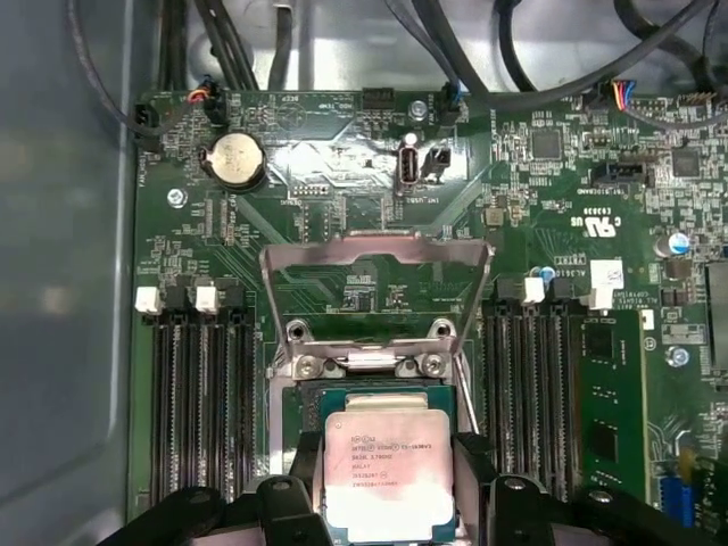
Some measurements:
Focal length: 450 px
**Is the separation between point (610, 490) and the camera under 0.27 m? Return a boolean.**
True

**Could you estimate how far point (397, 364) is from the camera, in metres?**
0.166 m.

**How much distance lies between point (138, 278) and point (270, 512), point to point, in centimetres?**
11.2 cm.

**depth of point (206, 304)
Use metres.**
0.154 m.

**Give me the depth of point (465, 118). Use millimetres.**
182 mm.

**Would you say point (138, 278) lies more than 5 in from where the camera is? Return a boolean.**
True

